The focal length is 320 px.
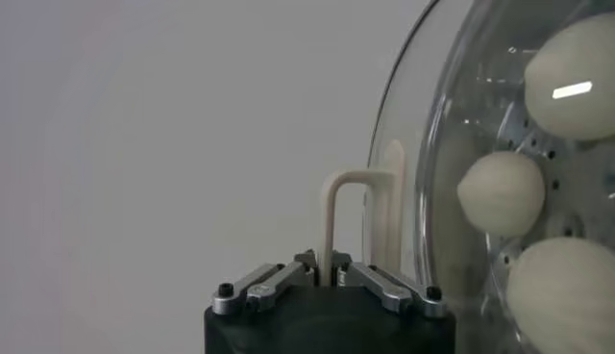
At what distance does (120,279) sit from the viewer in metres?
0.54

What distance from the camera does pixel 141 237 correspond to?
1.762 ft

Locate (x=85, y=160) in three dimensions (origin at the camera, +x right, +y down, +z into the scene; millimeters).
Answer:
(-383, -38, 541)

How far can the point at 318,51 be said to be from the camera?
52.1 centimetres

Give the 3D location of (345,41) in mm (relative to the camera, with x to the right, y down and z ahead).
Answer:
(62, -229, 517)

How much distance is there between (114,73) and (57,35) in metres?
0.12

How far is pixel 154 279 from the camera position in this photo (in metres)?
0.54

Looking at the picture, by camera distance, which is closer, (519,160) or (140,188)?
(519,160)

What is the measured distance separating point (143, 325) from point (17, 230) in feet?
0.90

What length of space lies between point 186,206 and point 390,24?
17.80 inches

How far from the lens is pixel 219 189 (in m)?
0.54

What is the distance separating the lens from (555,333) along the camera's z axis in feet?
0.54

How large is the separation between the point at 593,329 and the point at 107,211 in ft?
2.03

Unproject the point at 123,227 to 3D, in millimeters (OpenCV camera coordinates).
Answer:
(-315, 77, 538)

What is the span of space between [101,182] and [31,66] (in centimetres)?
23.1

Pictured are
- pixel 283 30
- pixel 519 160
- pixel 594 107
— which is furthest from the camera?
pixel 283 30

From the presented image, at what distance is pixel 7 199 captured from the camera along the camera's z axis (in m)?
0.54

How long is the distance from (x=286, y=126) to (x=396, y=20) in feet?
0.81

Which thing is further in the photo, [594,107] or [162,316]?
[162,316]

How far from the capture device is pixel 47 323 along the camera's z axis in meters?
0.54

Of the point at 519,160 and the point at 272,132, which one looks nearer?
the point at 519,160

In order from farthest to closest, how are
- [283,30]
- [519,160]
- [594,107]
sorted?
[283,30]
[519,160]
[594,107]

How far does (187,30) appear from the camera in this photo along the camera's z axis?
536 mm
